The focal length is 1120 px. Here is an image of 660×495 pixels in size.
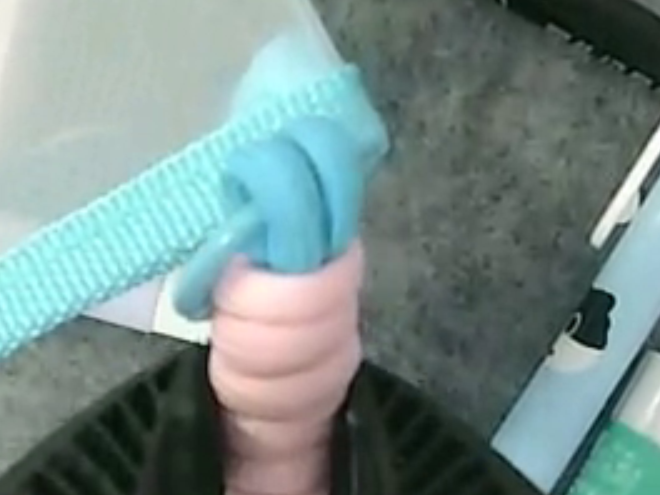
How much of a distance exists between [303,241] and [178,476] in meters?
0.028

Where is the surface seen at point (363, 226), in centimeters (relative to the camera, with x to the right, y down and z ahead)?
(0.5, -0.3, 17.9)

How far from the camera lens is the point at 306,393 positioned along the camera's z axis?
0.126m

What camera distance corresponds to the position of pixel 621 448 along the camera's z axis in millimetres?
169

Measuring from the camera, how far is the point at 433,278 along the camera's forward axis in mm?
180

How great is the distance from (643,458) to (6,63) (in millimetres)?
110

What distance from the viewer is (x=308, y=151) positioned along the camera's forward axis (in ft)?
0.389

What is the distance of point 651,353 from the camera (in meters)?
0.174

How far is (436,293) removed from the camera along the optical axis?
0.590 ft

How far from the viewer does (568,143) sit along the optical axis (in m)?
0.179

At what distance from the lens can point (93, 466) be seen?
0.365 ft

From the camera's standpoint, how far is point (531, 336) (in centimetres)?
18.0

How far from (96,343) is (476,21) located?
7.9cm

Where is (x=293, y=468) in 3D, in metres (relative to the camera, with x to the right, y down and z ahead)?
(-0.004, 0.026, 0.132)

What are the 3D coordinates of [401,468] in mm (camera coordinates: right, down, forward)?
(7, 23, 116)

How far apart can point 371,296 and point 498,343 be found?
2.2cm
